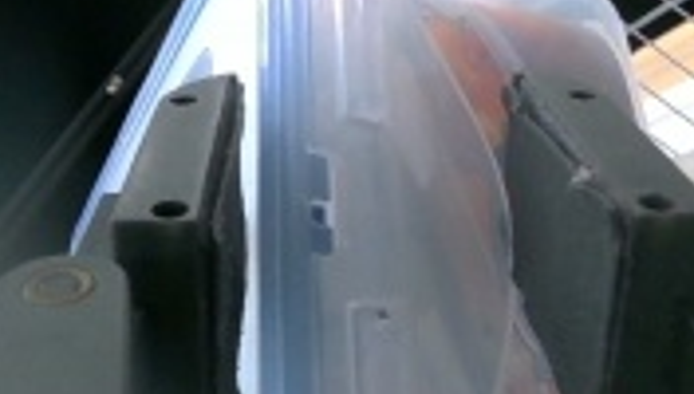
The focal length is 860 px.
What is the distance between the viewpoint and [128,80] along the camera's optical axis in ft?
4.52

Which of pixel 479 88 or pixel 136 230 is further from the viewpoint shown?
pixel 479 88

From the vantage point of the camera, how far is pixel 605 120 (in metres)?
0.10

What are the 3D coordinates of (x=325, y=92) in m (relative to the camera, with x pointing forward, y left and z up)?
(0.106, 0.003, 0.013)

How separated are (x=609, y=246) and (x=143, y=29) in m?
1.49

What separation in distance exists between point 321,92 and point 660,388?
0.163 ft

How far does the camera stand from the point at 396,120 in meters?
0.11

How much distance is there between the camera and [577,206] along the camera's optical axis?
0.09 metres

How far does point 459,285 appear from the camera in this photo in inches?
3.99

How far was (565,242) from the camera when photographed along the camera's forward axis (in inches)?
3.59

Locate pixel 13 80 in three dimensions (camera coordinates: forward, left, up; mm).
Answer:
(1377, 552, 192)

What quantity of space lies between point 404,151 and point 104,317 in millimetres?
49

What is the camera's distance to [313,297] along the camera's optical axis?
9.2 centimetres

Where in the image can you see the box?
(392, 17)

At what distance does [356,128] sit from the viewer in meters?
0.11

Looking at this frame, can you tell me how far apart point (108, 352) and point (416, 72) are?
0.216 feet
